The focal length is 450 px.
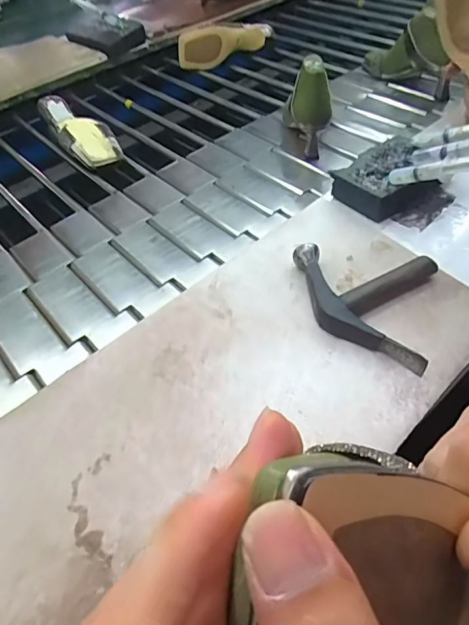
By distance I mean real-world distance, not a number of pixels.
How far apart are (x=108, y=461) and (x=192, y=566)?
0.911 feet

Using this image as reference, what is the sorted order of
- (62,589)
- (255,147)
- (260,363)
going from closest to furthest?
(62,589), (260,363), (255,147)

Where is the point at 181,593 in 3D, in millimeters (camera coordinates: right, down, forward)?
(-11, 59, 93)

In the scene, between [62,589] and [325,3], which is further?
[325,3]

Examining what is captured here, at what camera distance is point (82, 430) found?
1.213 feet

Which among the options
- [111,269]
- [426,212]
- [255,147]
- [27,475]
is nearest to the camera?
[27,475]

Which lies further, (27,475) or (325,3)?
(325,3)

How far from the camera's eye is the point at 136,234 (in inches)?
24.56

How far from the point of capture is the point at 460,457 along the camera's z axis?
15.3 centimetres

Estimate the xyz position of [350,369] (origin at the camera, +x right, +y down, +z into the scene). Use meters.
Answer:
(0.101, 0.050, 0.389)

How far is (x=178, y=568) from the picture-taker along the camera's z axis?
0.313 ft

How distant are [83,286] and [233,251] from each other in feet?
0.64

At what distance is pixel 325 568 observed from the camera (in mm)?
97

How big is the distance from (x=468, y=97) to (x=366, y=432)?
0.48 m

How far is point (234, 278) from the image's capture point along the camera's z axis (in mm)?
472

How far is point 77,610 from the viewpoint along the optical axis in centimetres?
28.5

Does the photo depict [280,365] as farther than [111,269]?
No

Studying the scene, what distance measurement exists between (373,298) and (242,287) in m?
0.13

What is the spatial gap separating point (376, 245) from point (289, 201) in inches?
7.37

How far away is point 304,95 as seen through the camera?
2.176 feet

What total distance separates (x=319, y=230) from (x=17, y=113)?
75.7cm

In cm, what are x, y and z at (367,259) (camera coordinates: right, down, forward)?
(14.2, -5.7, 47.9)

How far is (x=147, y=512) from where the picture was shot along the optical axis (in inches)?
12.76
